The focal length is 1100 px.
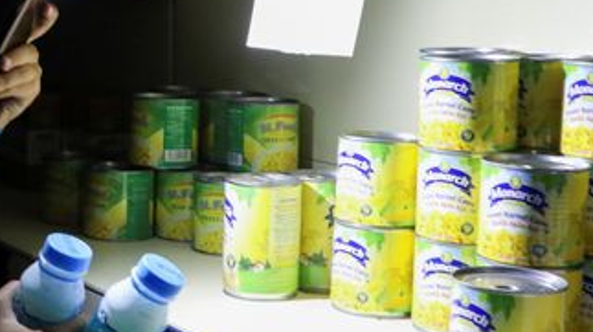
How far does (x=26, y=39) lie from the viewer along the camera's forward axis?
1792mm

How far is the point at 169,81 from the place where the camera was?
2499 mm

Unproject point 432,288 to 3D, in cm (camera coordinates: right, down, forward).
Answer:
(17, 15, 143)

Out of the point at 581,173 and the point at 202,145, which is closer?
the point at 581,173

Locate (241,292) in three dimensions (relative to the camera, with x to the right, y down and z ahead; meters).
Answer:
(-0.08, 0.18, 1.59)

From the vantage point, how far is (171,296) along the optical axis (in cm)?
120

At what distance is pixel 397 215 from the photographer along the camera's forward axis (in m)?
1.48

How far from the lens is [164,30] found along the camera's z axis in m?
2.47

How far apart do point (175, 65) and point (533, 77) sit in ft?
3.82

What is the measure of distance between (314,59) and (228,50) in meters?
0.30

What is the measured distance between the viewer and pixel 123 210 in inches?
75.3

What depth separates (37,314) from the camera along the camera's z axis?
1.32 m

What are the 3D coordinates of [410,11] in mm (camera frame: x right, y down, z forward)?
(191, -262, 1899)

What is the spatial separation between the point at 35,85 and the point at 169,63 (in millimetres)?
726

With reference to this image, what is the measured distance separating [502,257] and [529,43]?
51 centimetres

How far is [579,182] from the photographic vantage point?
1305 mm

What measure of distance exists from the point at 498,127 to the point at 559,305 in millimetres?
275

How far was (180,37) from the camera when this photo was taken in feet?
8.04

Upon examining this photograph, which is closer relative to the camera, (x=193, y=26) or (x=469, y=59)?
(x=469, y=59)

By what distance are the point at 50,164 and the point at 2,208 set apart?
24 cm
